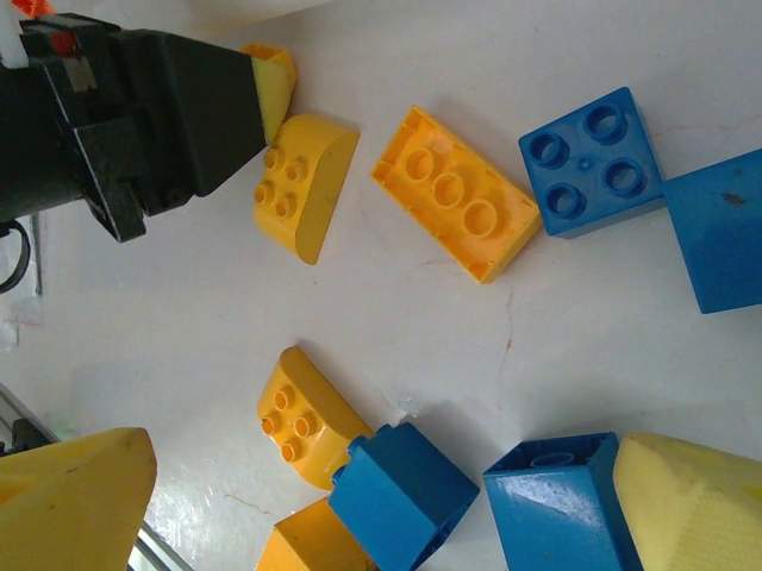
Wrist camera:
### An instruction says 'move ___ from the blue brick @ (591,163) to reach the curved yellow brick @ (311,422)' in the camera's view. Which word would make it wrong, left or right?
Right

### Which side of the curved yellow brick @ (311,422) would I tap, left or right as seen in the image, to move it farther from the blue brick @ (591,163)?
Right

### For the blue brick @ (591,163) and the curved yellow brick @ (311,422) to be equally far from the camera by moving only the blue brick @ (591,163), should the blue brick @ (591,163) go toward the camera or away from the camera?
Away from the camera

